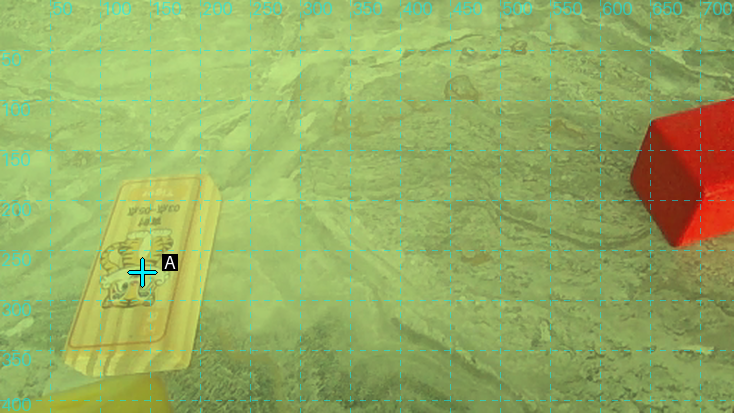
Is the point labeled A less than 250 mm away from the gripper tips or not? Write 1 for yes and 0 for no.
1
